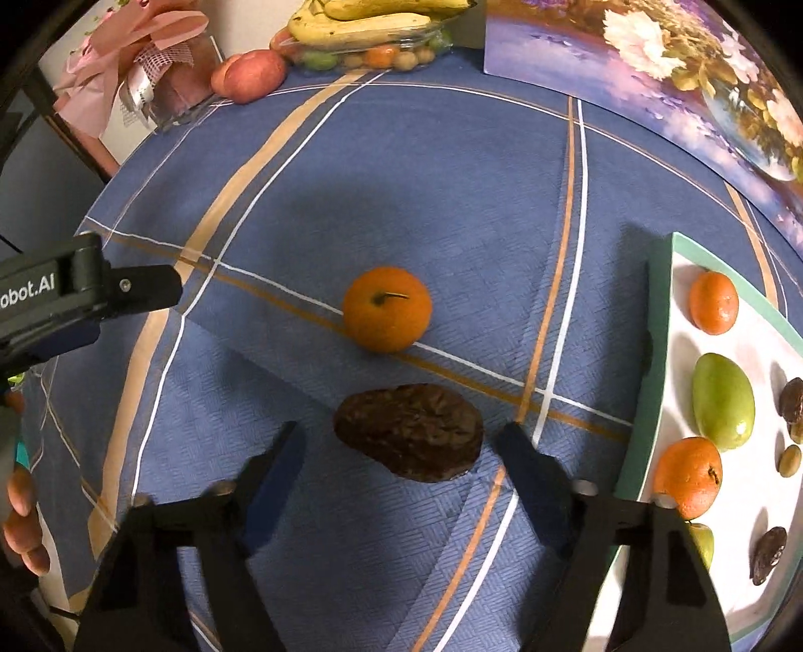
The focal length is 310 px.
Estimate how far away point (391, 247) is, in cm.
15.4
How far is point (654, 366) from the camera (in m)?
0.104
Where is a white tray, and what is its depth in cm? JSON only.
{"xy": [660, 351], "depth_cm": 10.1}
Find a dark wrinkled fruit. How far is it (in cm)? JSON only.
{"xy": [409, 431], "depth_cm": 10.1}
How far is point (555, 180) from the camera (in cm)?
15.6
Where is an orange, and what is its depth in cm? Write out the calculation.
Pixel: (386, 308)
Edge pixels: (354, 341), (417, 278)
Span in the image = √((417 − 354)² + (341 − 278)²) = 89 px
Physical span ≈ 3.6 cm
Distance from the camera = focal length × physical span ÷ span in the image = 310 × 3.6 ÷ 89 = 12.5 cm
